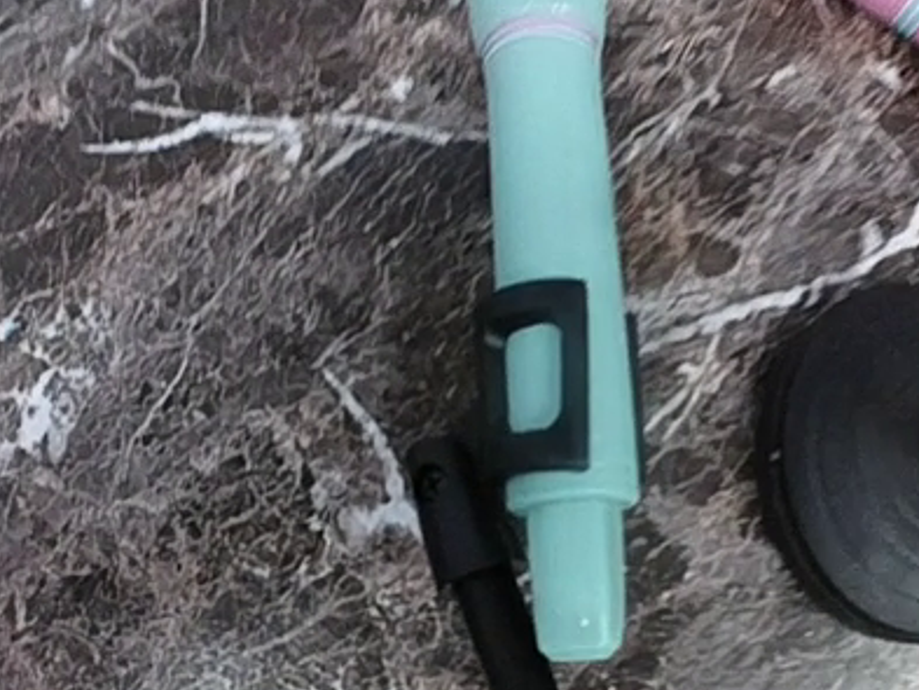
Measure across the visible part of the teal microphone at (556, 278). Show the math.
Actual size ≈ 3.1 cm
Opposite edges: (496, 280), (619, 276)
Size in pixels = √((619 − 496)² + (280 − 276)²) = 123 px
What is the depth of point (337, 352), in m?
0.23
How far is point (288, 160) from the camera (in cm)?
24.9
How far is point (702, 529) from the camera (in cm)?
22.5
